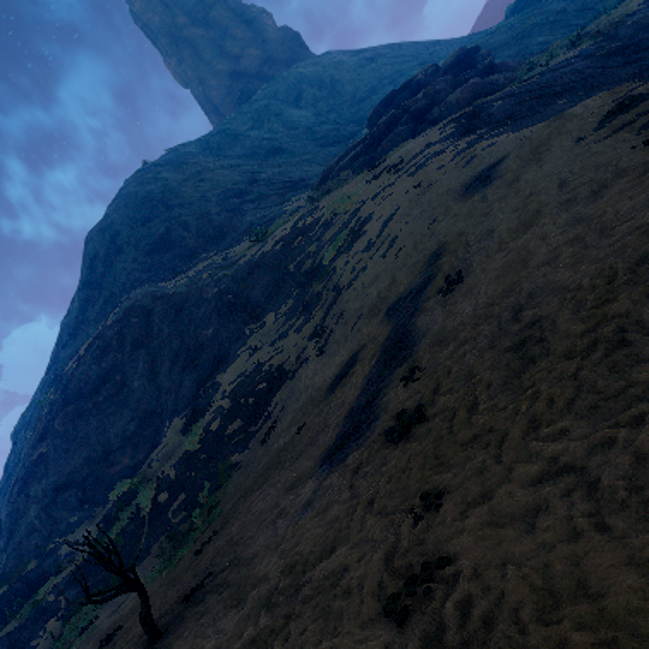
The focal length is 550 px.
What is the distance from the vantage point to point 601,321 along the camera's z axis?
15.9ft

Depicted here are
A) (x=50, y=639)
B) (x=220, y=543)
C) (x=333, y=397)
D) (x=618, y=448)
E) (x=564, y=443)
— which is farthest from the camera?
(x=50, y=639)

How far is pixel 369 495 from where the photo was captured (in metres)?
5.60

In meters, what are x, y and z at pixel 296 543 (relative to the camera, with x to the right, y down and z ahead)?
(-0.35, 2.64, 6.28)

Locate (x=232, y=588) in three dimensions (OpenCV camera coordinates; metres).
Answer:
(-1.19, 3.40, 6.64)

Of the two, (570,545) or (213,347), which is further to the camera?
(213,347)

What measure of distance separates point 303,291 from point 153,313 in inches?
434

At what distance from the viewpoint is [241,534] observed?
917 centimetres

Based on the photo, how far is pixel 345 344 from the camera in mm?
13615

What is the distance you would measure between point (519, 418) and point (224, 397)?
50.1ft

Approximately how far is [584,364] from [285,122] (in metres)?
62.7

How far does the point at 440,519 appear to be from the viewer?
3880mm

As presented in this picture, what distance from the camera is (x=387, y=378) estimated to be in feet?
30.1

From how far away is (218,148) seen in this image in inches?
2334

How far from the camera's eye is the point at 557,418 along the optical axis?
3916 mm

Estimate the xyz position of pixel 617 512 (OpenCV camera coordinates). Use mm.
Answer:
(1408, 910, 2559)

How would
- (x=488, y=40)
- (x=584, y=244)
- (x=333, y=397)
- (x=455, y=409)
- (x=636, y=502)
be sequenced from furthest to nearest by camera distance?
(x=488, y=40) > (x=333, y=397) > (x=584, y=244) > (x=455, y=409) > (x=636, y=502)

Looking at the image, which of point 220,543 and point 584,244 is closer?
point 584,244

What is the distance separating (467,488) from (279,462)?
8051mm

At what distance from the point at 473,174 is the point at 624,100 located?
366 centimetres

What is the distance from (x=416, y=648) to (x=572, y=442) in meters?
1.63

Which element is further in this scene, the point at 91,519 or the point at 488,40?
the point at 488,40

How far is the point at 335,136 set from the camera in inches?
2241
